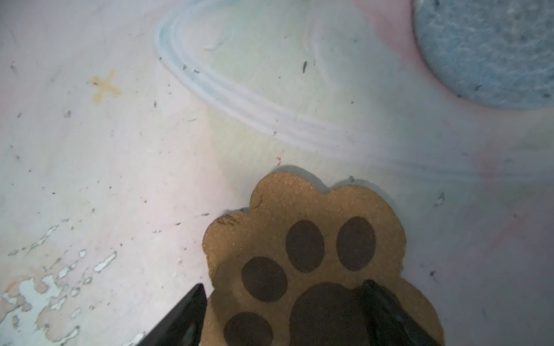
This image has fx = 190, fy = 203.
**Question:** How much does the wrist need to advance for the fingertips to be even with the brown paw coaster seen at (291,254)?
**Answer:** 0.017 metres

